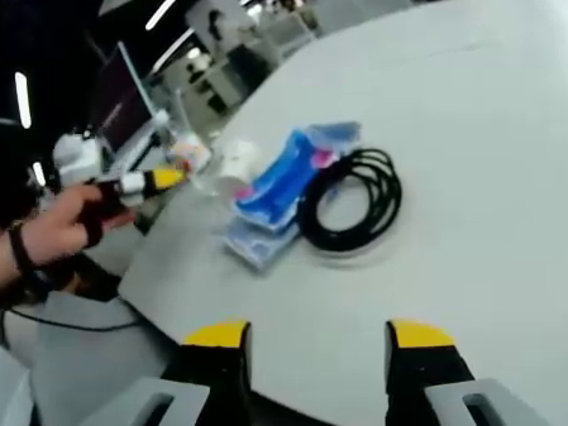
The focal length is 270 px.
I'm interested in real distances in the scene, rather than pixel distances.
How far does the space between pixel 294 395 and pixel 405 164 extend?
0.242 meters

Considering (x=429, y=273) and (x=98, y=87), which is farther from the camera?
(x=98, y=87)

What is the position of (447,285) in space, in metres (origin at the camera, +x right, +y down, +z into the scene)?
(0.115, 0.053, 0.161)

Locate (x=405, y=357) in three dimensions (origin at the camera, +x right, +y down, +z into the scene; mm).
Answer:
(39, 49, 73)

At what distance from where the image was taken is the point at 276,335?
21.8cm

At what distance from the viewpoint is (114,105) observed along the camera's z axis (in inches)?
23.91

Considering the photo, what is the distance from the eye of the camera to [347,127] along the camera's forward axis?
1.020 ft

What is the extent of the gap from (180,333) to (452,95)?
1.529 ft

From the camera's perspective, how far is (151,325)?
0.367 meters

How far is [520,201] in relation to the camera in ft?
0.506

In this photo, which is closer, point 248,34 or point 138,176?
point 138,176

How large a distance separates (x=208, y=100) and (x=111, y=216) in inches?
167.94

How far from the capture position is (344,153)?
1.000 feet

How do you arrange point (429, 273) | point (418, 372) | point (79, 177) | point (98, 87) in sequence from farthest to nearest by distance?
point (98, 87), point (79, 177), point (429, 273), point (418, 372)

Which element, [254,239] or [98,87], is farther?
[98,87]

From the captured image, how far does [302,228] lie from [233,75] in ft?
13.334

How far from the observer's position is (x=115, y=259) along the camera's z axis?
1511 millimetres

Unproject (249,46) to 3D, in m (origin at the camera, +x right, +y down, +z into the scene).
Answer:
(-0.509, -2.235, 3.098)

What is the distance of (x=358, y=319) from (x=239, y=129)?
584 mm

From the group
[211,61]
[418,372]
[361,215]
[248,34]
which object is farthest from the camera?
[211,61]

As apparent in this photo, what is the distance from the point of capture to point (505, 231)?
0.152 meters

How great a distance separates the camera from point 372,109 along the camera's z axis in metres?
0.367

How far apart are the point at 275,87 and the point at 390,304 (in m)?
0.749
